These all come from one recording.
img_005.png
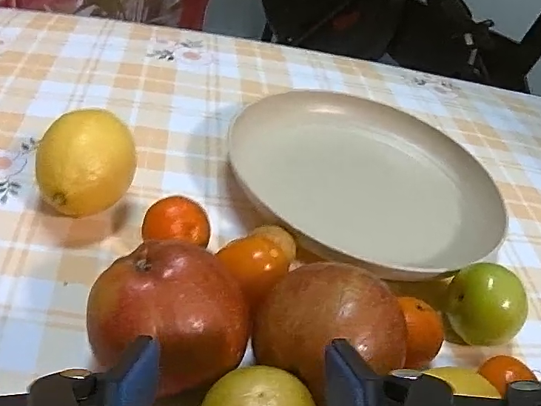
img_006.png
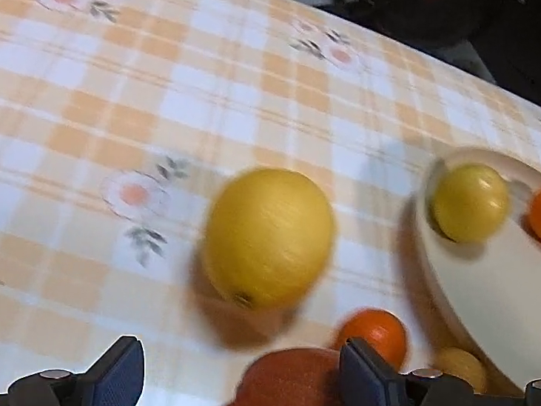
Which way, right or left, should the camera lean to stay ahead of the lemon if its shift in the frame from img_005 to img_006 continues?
Right.

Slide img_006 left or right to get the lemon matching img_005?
Left.

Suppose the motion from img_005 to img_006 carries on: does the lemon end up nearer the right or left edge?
Right.

